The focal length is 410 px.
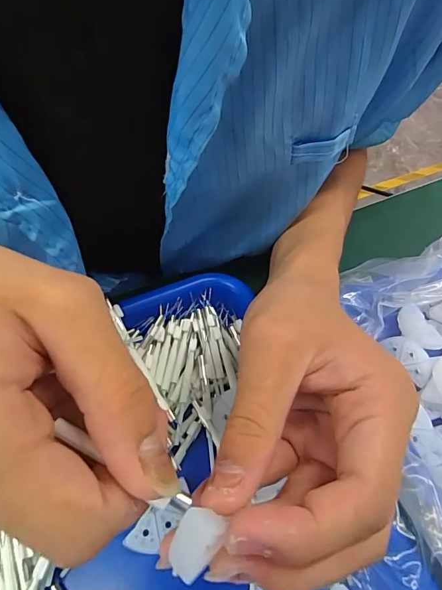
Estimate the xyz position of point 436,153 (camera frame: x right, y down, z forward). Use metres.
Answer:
(0.812, -0.535, 1.458)

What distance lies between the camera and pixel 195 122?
0.169 m

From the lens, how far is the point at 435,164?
56.97 inches

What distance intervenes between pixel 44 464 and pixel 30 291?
1.97 inches

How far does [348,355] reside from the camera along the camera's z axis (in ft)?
0.517

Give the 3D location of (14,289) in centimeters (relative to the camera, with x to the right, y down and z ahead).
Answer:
(-6.2, -0.2, 12.7)

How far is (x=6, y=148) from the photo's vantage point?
6.52 inches

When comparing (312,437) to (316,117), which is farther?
(316,117)

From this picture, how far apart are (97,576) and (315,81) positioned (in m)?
0.266

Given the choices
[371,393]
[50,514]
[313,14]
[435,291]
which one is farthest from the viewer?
[435,291]

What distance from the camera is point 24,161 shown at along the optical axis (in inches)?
6.85

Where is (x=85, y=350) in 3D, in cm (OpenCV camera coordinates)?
(-4.0, 1.6, 12.5)

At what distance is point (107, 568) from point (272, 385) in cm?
14.6

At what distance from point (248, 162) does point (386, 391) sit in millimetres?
136

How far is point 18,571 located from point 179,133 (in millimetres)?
216

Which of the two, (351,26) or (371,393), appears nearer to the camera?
(371,393)

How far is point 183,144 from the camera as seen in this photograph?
181 mm

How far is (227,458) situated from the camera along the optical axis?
0.139 metres

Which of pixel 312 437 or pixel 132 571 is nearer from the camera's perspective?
pixel 312 437

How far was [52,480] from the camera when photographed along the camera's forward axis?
0.357 feet

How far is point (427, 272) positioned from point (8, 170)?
0.252m

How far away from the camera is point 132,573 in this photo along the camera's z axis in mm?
218

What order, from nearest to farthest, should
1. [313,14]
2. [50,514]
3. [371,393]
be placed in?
[50,514] < [371,393] < [313,14]
